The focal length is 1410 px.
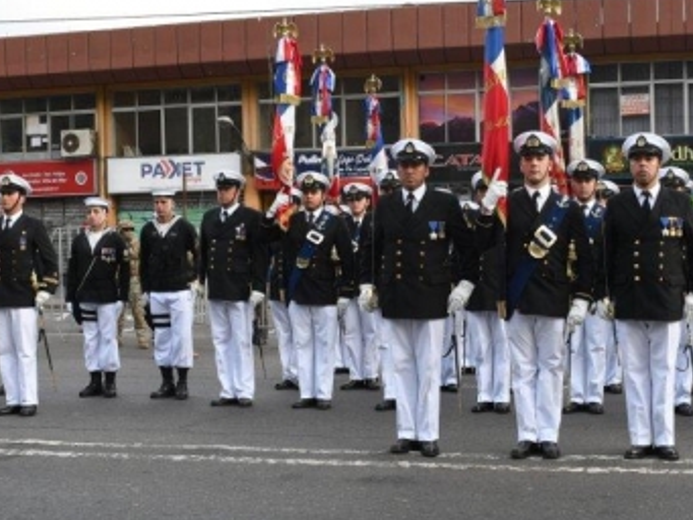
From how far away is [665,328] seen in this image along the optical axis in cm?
905

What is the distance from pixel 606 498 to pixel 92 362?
7.23 meters

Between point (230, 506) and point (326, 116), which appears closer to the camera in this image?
point (230, 506)

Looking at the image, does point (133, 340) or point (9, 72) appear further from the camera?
point (9, 72)

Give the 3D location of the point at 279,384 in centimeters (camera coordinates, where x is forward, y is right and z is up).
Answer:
(1419, -67, -126)

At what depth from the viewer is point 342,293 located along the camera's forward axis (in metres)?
13.5

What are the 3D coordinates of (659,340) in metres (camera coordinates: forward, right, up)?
(9.07, 2.04, -0.52)

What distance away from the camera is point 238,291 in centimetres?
1299

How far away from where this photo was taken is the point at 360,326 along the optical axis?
47.5ft

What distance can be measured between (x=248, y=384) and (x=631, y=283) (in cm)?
465

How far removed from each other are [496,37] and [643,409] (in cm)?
301

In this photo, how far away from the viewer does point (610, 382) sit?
43.7 feet

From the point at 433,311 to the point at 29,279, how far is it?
4.49 m

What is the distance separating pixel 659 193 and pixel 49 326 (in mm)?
18998

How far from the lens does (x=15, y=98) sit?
43.7 m

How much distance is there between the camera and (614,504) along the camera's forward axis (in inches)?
294

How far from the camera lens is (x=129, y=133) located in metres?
42.4

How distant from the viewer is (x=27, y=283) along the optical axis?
488 inches

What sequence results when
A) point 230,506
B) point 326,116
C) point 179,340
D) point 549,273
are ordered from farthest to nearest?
point 326,116
point 179,340
point 549,273
point 230,506

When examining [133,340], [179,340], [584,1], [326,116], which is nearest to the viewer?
[179,340]

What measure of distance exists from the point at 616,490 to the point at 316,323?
5.28 m

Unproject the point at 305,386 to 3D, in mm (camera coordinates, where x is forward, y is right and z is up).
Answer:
(12728, -365, -1148)
